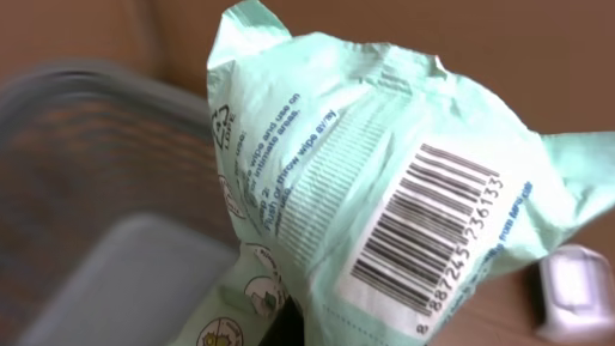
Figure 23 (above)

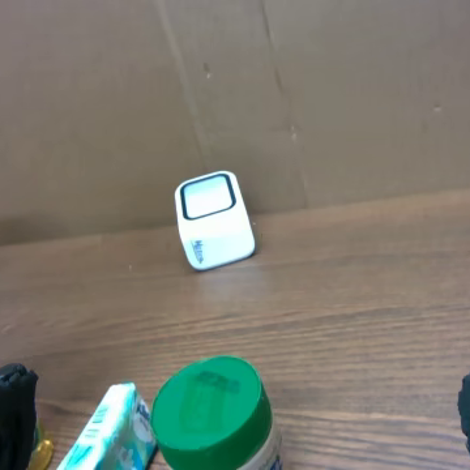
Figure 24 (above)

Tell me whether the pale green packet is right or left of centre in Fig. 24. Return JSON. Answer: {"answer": "left"}
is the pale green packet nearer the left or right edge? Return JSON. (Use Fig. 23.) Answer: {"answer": "right"}
